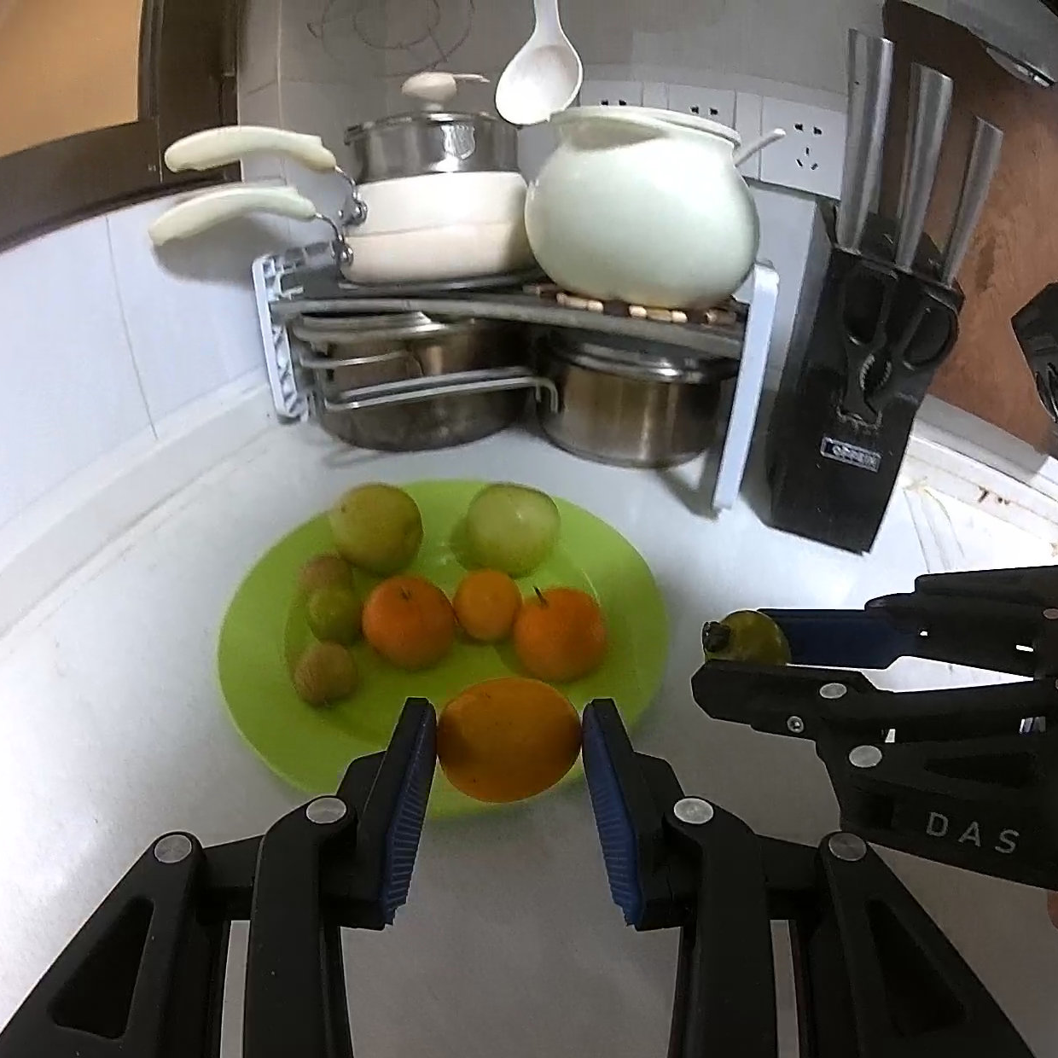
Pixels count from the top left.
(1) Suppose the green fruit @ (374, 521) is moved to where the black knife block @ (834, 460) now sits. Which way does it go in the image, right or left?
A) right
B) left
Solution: A
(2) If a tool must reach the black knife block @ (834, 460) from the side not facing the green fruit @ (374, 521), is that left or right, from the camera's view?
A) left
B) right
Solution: B
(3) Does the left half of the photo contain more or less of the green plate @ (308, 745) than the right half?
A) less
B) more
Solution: B
